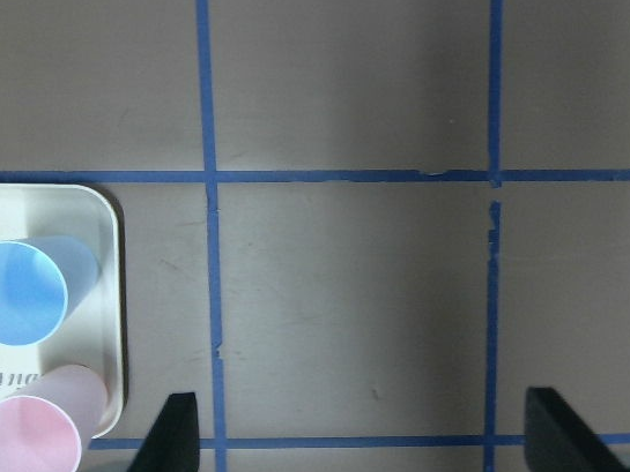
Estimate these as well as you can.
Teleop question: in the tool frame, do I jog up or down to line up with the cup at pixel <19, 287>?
down
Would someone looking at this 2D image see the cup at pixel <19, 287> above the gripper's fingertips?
yes
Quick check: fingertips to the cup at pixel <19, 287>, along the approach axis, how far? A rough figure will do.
about 26 cm
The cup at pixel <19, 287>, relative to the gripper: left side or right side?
left
